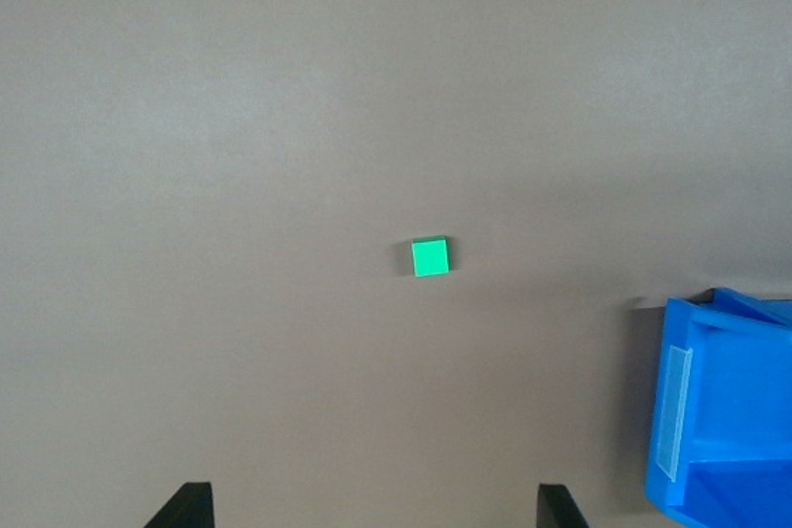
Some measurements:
Q: is the green cube thinner than 6 cm across
Yes or no?
A: Yes.
Q: How far is the green cube from where the picture was taken? Roughly is fine.
A: About 58 cm.
